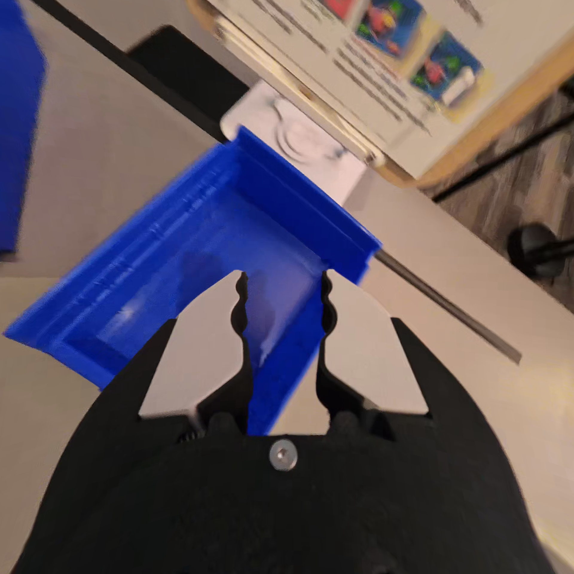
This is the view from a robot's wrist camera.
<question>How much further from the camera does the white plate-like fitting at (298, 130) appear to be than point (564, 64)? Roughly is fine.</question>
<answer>about 213 millimetres</answer>
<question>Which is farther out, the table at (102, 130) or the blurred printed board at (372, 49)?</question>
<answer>the table</answer>
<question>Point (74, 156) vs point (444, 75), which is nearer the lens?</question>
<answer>point (444, 75)</answer>
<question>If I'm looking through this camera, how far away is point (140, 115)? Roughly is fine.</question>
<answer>about 339 millimetres</answer>
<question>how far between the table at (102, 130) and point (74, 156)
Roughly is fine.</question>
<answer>about 51 millimetres</answer>
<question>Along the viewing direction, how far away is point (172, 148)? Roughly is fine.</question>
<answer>about 343 millimetres</answer>
